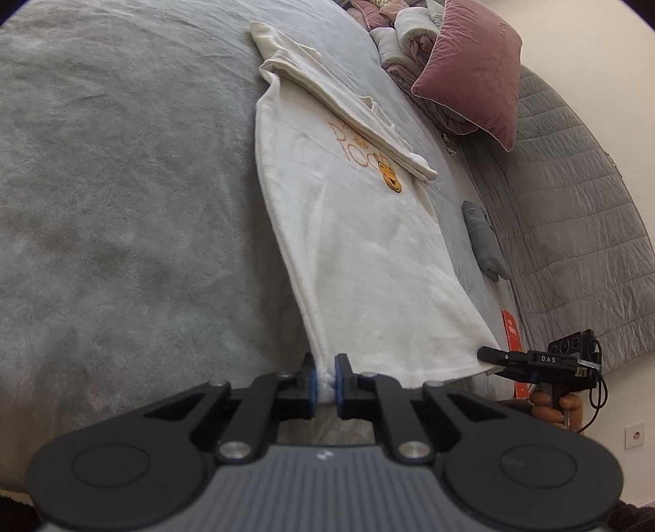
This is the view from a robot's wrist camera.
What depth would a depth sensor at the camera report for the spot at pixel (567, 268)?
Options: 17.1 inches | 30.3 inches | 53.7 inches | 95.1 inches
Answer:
30.3 inches
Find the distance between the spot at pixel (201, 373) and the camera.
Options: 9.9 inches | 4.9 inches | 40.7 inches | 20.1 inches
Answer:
4.9 inches
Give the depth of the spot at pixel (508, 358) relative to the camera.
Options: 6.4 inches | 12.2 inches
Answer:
12.2 inches
